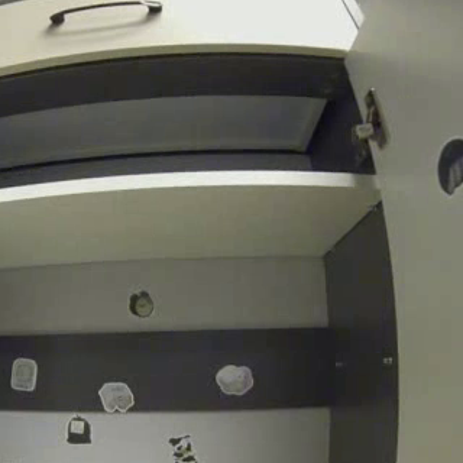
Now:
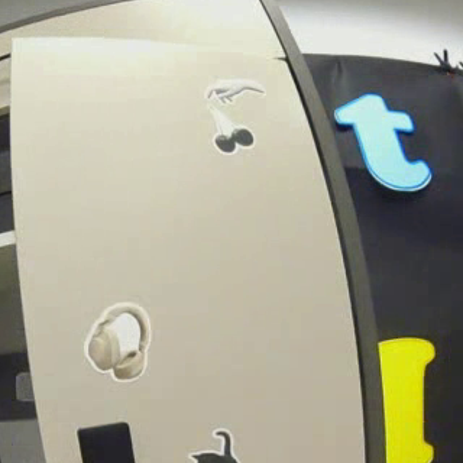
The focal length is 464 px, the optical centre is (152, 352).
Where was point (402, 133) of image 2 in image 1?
hidden
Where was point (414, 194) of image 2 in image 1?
hidden
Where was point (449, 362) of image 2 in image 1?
hidden
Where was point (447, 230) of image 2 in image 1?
hidden
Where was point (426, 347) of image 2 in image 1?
hidden
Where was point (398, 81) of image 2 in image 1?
hidden
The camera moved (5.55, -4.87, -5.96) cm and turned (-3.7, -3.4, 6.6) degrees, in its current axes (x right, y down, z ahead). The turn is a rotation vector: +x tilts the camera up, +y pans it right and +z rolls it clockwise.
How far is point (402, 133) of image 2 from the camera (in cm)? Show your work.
Match in image 1: hidden, so can't triangulate
Depth by eye: about 86.7 cm
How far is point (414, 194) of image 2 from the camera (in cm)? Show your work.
Match in image 1: hidden, so can't triangulate
Depth by eye: about 87.1 cm
